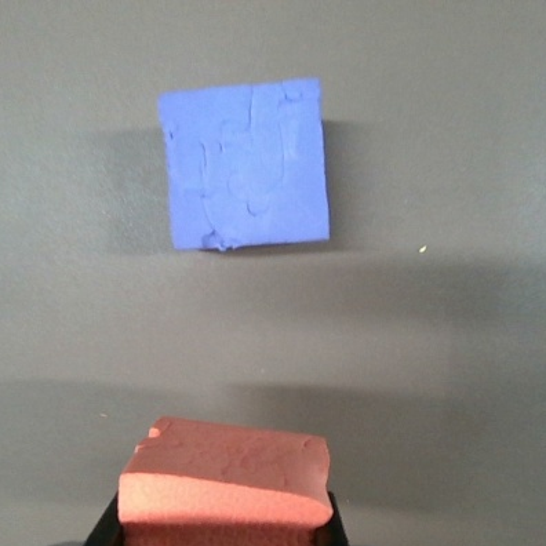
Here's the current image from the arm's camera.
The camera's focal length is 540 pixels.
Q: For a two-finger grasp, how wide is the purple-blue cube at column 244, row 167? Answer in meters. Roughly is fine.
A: The purple-blue cube at column 244, row 167: about 0.06 m.
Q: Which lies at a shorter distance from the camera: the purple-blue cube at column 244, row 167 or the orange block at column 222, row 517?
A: Looks like the orange block.
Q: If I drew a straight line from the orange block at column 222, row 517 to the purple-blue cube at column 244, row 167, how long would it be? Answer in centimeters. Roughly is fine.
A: Straight line: 13 cm.
